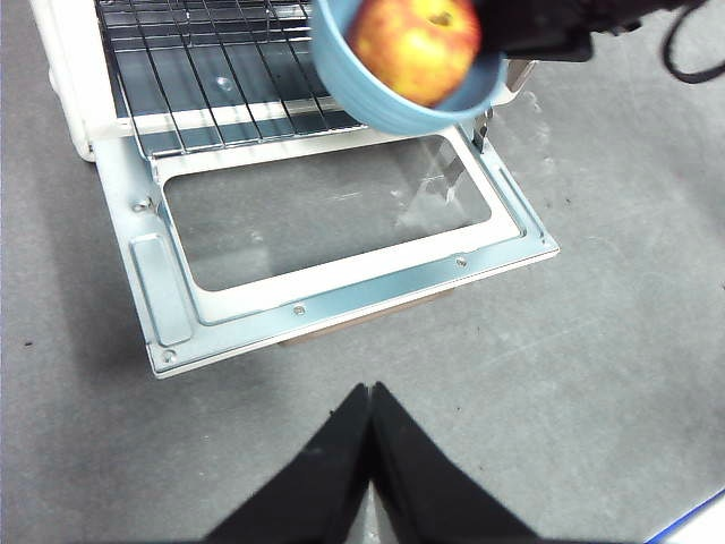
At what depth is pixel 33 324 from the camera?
12.14 inches

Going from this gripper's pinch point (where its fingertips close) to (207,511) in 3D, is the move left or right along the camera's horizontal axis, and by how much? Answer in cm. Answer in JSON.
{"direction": "left", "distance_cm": 9.1}

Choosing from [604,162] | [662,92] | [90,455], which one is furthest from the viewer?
[662,92]

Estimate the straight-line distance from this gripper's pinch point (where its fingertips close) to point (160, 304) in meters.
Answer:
0.21

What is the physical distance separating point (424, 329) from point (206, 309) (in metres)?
0.16

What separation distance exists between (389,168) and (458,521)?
1.305 feet

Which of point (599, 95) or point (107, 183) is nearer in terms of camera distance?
point (107, 183)

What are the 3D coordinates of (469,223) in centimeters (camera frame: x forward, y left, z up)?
(44.0, -8.4, 4.2)

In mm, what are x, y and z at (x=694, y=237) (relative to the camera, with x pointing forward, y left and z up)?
(506, -317, 34)

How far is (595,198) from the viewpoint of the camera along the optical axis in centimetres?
49.6

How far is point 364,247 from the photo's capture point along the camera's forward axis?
399 millimetres

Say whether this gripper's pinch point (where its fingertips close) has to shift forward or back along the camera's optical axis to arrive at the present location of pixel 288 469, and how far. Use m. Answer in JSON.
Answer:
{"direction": "back", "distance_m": 0.039}

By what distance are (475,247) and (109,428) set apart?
0.26 m

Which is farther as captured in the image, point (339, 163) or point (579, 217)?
point (579, 217)

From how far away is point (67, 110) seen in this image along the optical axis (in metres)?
0.30

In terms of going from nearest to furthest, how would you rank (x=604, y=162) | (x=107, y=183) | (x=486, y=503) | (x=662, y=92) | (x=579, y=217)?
(x=486, y=503) < (x=107, y=183) < (x=579, y=217) < (x=604, y=162) < (x=662, y=92)

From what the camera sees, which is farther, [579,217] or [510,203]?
[579,217]

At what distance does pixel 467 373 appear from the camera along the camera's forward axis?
0.37 meters

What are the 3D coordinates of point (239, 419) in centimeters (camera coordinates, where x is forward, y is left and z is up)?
(31.4, 8.0, -9.0)

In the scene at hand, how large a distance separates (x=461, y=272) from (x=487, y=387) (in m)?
0.09

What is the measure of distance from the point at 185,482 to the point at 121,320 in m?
0.11

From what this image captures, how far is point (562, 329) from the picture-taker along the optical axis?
411mm

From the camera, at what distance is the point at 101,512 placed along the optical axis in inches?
10.73

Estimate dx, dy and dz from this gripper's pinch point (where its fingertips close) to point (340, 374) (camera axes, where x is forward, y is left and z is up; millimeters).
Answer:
(221, 21, -39)

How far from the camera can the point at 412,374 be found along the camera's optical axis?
358mm

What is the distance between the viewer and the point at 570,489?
1.143 feet

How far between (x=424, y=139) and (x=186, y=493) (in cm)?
34.3
